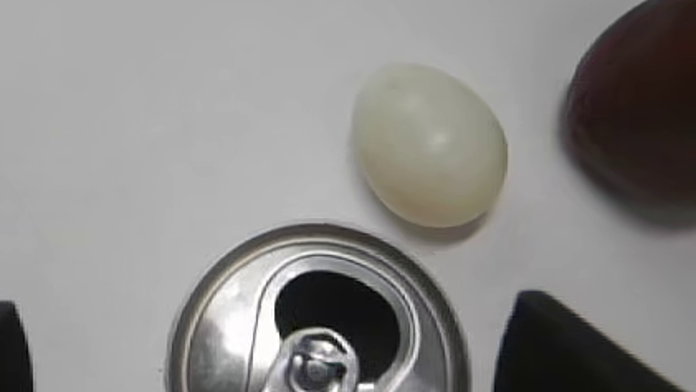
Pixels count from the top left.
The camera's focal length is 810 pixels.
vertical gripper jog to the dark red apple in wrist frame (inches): up by 0.5
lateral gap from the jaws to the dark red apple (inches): right by 4.4
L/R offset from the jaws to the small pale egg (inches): right by 1.9
